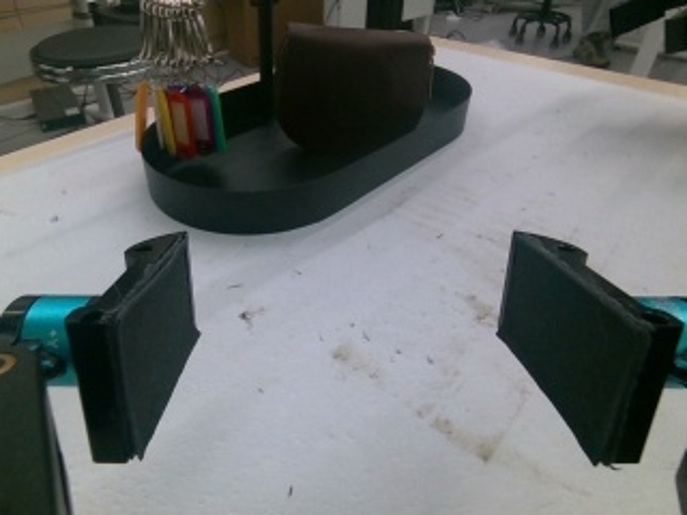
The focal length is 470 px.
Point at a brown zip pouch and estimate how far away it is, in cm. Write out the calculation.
Pixel: (353, 71)
Edge pixels: (277, 85), (427, 96)
Size in pixels = sqrt((427 - 277)^2 + (96 - 85)^2) = 150 px
Real size ≈ 10.6 cm
Depth = focal length * real size / size in pixels = 470 * 10.6 / 150 = 33.2 cm
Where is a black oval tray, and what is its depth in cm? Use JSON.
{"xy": [211, 196], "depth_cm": 26.4}
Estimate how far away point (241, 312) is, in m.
0.23
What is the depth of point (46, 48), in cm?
102.7
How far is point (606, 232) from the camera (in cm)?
28.1
